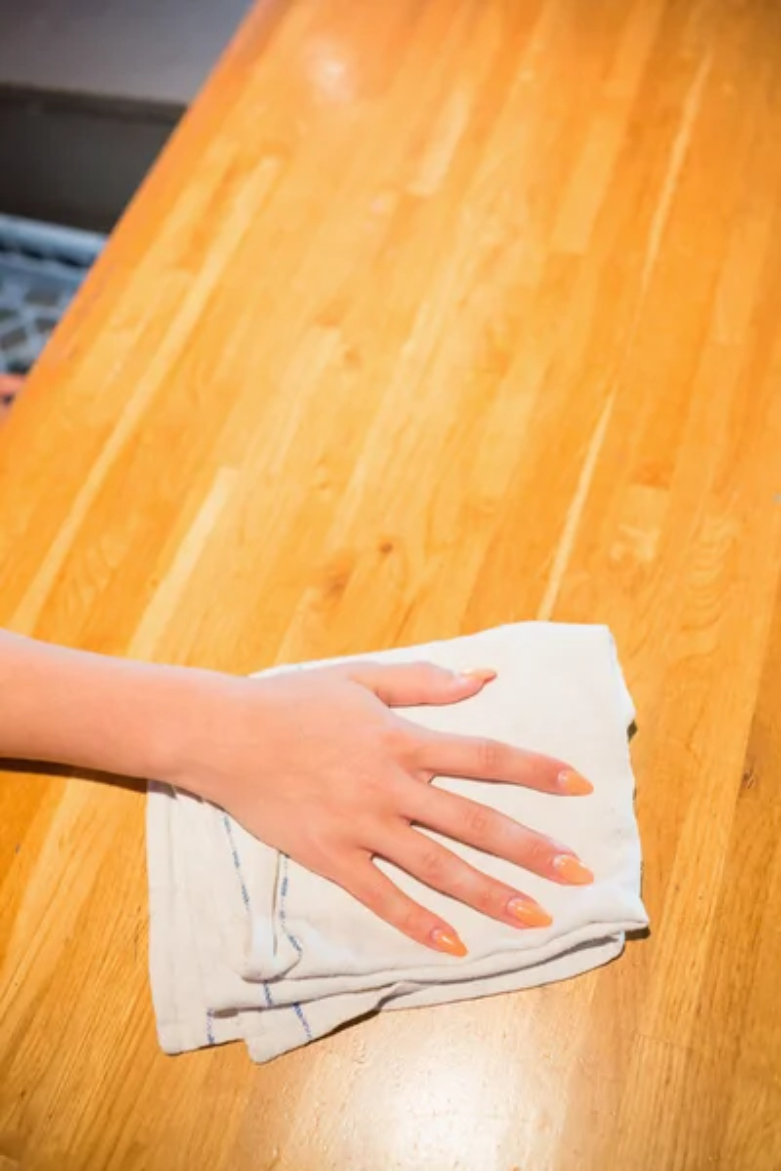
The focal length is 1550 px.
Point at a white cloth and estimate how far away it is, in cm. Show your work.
Location: (348, 955)
Endpoints: (157, 1009), (633, 717)
Size in pixels = sqrt((633 - 157)^2 + (1009 - 717)^2) = 558 px
True size ≈ 24.0 cm
Distance from the camera = focal length * true size / size in pixels = 1550 * 24.0 / 558 = 66.7 cm
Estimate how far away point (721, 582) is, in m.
0.746
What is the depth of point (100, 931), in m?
0.683
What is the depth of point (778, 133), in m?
0.904
